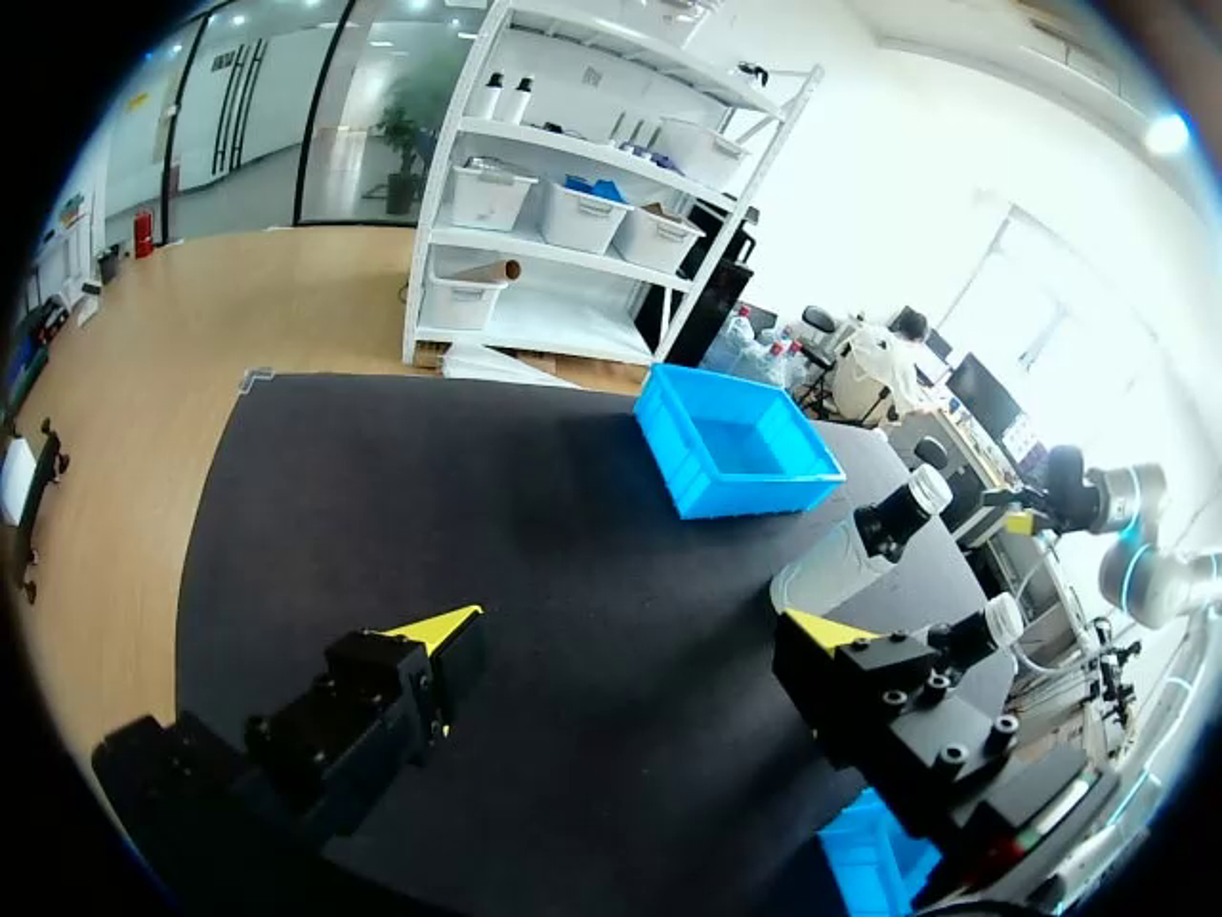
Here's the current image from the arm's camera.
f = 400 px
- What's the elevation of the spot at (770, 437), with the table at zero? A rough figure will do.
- ~18 mm
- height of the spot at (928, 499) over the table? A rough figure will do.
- ~185 mm
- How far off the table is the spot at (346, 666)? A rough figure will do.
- ~190 mm
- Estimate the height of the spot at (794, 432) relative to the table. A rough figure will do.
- ~52 mm
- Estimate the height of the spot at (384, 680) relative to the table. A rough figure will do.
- ~193 mm
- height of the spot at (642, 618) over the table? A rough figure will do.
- ~0 mm
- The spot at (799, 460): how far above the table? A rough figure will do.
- ~35 mm
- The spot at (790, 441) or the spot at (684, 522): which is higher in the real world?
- the spot at (790, 441)
